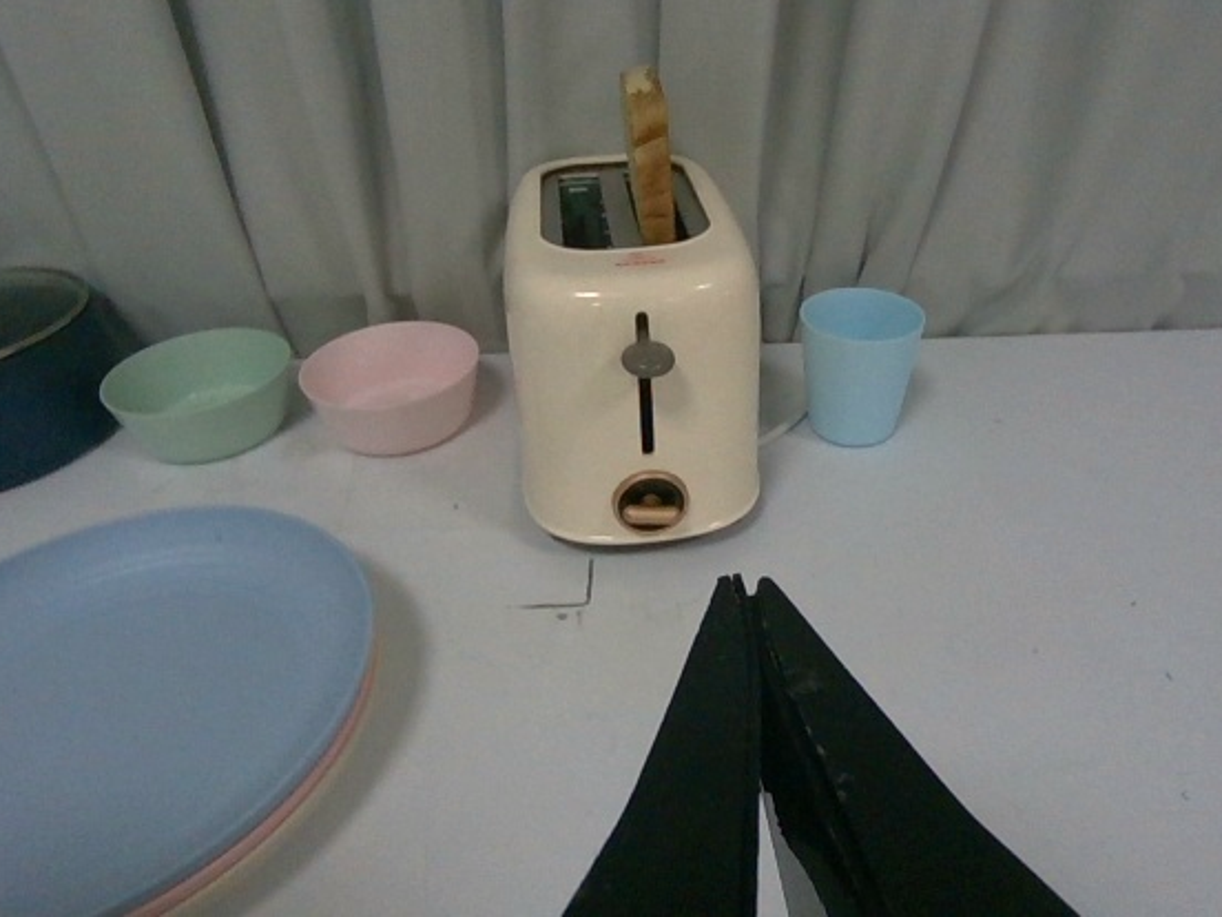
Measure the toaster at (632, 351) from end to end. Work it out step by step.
True span ≈ 19.2 cm
Edges: (632, 202), (632, 543)
Apparent span = 543 - 202 = 341 px
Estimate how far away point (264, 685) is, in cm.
39.9
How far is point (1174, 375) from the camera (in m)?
0.635
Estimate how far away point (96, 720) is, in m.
0.391
